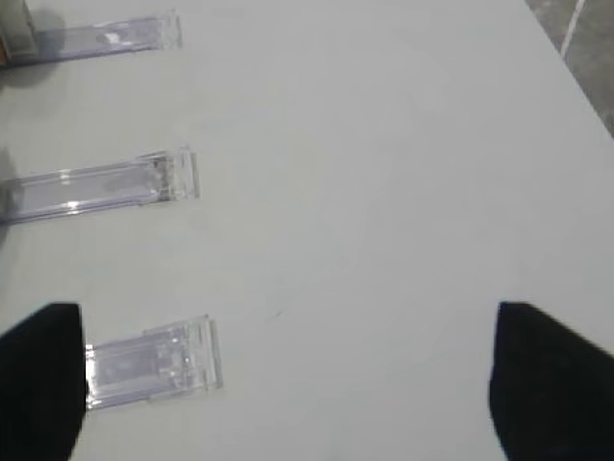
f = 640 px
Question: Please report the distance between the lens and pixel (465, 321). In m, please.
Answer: Seen from the camera, pixel (465, 321) lies at a depth of 0.347 m.

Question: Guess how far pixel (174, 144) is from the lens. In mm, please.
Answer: From where the picture was taken, pixel (174, 144) is about 423 mm away.

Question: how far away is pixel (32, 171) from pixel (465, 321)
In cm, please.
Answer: In the real scene, pixel (465, 321) and pixel (32, 171) are separated by 28.3 cm, point to point.

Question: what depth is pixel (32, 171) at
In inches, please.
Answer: Pixel (32, 171) sits 16.2 in from the camera.

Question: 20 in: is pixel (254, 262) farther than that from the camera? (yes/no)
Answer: No

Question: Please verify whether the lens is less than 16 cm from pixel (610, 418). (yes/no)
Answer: Yes

